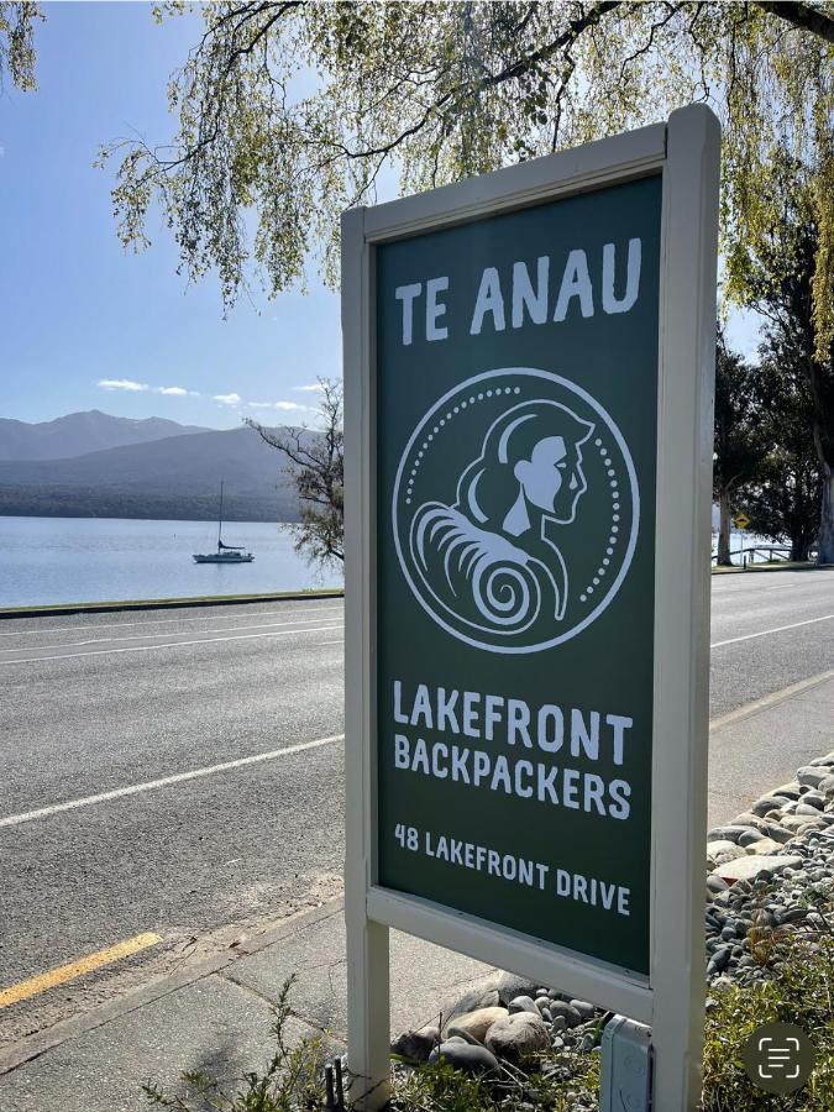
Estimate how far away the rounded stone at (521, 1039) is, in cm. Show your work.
Edges: (484, 1038), (549, 1038)
True size ~ 19.7 cm
Size in pixels = 549 - 484 = 65 px
Focal length ~ 900 px
Distance from the camera = focal length * true size / size in pixels = 900 * 19.7 / 65 = 272.8 cm
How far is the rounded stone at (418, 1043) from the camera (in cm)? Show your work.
Edges: (391, 1052), (440, 1040)
True size ~ 15.6 cm
Size in pixels = sqrt((440 - 391)**2 + (1052 - 1040)**2) = 50 px
Distance from the camera = focal length * true size / size in pixels = 900 * 15.6 / 50 = 280.8 cm
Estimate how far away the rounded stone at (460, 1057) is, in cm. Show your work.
Edges: (430, 1052), (499, 1068)
True size ~ 20.5 cm
Size in pixels = sqrt((499 - 430)**2 + (1068 - 1052)**2) = 71 px
Distance from the camera = focal length * true size / size in pixels = 900 * 20.5 / 71 = 259.9 cm
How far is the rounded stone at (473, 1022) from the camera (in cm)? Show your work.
Edges: (446, 1027), (508, 1014)
True size ~ 20.1 cm
Size in pixels = sqrt((508 - 446)**2 + (1027 - 1014)**2) = 63 px
Distance from the camera = focal length * true size / size in pixels = 900 * 20.1 / 63 = 287.1 cm
